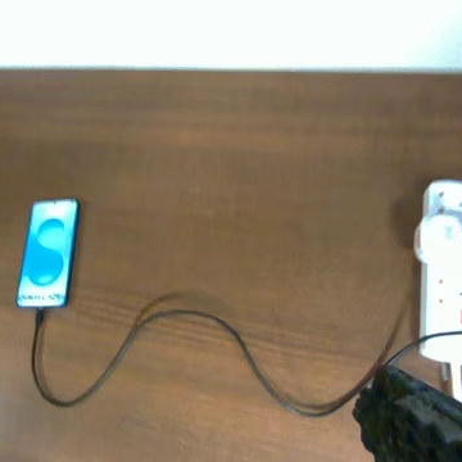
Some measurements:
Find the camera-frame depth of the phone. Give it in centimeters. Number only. 61.0
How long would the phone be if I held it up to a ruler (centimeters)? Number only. 15.9
